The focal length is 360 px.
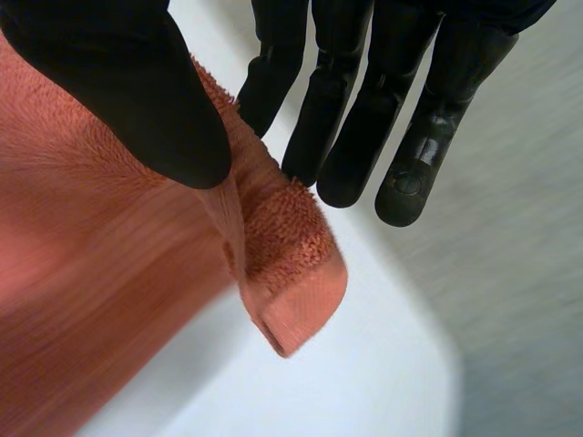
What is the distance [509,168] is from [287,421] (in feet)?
1.501

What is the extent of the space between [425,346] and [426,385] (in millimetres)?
70

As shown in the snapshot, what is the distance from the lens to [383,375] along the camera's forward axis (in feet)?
1.420

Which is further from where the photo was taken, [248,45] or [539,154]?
[248,45]

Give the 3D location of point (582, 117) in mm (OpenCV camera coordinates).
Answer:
(386, -128, 466)

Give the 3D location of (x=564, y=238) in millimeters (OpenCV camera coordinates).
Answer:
(395, 32, 509)

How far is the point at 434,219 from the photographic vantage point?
1.926 feet

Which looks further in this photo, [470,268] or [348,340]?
[470,268]

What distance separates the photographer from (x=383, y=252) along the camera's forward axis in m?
0.625

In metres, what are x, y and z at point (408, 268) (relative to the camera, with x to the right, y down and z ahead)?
(0.210, 0.092, 0.626)

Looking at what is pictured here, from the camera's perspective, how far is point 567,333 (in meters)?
0.537

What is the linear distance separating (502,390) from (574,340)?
14.6 cm

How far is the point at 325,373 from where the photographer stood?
366 mm

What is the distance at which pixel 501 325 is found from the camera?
0.579 meters

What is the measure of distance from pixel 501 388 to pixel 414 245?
0.934 feet

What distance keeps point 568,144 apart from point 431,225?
213 mm

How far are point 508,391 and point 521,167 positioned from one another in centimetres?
38.1

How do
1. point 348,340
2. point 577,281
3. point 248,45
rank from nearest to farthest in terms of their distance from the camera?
point 348,340 < point 577,281 < point 248,45

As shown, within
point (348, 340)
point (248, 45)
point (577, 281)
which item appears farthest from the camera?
point (248, 45)

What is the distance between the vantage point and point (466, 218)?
1.849 feet

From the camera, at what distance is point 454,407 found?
51.8 cm

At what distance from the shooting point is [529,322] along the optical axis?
559 millimetres

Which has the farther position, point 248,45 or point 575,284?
point 248,45
